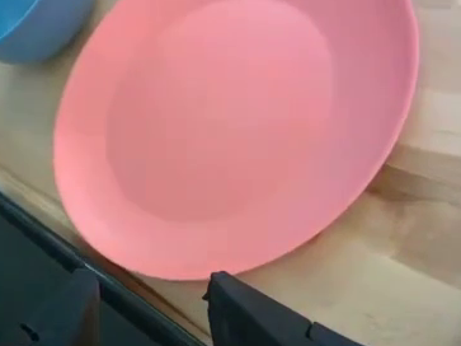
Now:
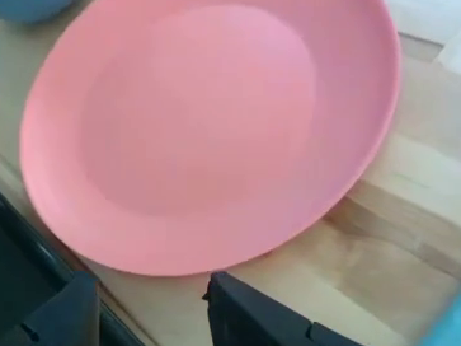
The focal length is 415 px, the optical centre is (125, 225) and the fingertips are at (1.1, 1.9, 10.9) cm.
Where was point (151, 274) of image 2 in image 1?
[199, 278]
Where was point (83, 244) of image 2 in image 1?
[130, 259]
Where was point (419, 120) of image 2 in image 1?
[448, 70]
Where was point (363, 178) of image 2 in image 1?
[400, 144]
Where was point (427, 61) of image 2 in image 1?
[446, 7]
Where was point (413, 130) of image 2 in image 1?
[443, 83]
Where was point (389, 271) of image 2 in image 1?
[446, 232]
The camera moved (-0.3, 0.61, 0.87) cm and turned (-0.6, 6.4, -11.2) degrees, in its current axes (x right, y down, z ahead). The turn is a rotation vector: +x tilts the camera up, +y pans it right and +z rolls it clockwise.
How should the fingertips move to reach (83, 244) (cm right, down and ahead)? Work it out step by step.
Same point in image 1: (130, 259)
Lens distortion: small
Without the rotation = (130, 259) rotated by (0.6, -6.4, 11.2) degrees = (77, 251)
Disparity in y = 251 − 244 = 7 px, too small to triangulate
Depth ≈ 27.4 cm
Right of the camera = (x − centre x) × depth / focal length = (83 − 125) × 27.4 / 415 = -2.8 cm
Down from the camera = (y − centre y) × depth / focal length = (244 − 225) × 27.4 / 415 = 1.3 cm
Offset = (right, down, depth) − fingertips = (-2.8, 1.3, 27.4) − (1.1, 1.9, 10.9) = (-3.9, -0.6, 16.5) cm
Between the fingers? no
